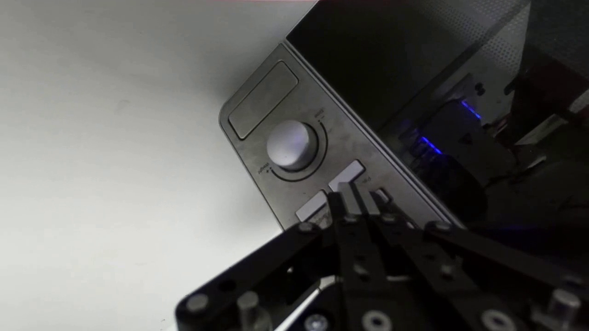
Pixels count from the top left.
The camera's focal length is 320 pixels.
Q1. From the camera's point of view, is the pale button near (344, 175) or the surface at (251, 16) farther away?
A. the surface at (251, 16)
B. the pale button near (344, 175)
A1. A. the surface at (251, 16)

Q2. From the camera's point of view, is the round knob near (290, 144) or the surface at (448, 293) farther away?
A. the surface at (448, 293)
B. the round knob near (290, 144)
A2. B. the round knob near (290, 144)

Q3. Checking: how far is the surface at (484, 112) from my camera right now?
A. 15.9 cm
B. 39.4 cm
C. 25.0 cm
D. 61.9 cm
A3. A. 15.9 cm

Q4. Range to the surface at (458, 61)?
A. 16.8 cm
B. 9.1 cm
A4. A. 16.8 cm

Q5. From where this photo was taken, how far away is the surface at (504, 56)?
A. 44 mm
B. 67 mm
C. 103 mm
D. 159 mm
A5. D. 159 mm

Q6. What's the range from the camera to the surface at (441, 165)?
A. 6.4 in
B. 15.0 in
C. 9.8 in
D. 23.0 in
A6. A. 6.4 in

